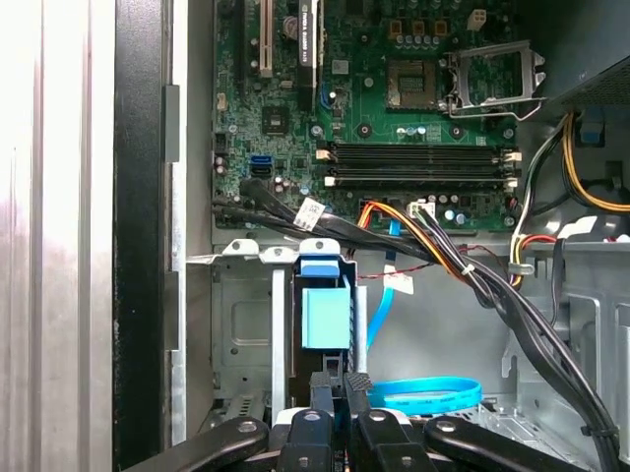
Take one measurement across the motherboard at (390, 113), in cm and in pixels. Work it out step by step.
True size ≈ 23.7 cm
Endpoints: (212, 109), (510, 116)
Apparent size = √((510 - 212)² + (116 - 109)²) = 298 px
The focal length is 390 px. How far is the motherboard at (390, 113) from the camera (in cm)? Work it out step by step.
Depth = focal length × true size / apparent size = 390 × 23.7 / 298 = 31.0 cm
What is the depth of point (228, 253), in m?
0.167
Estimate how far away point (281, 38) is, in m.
0.309
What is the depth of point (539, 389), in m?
0.291
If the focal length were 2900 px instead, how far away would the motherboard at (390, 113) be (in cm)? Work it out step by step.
Depth = focal length × true size / apparent size = 2900 × 23.7 / 298 = 230.6 cm
